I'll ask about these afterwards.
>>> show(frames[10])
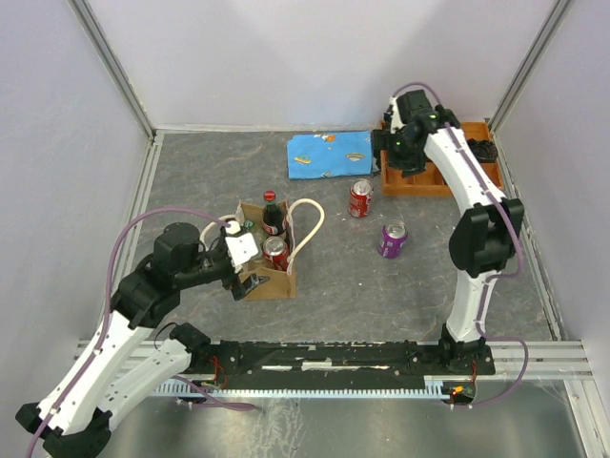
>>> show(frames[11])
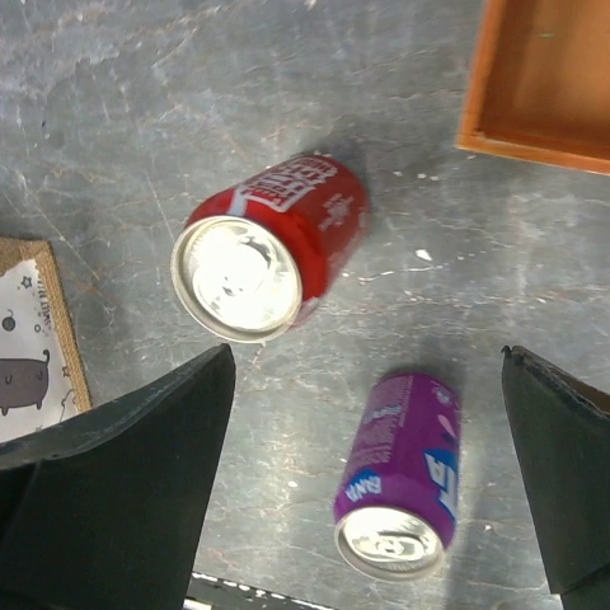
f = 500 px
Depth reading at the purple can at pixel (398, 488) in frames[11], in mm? 241
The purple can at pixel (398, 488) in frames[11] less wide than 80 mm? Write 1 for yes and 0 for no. 1
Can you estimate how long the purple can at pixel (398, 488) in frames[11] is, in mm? 119
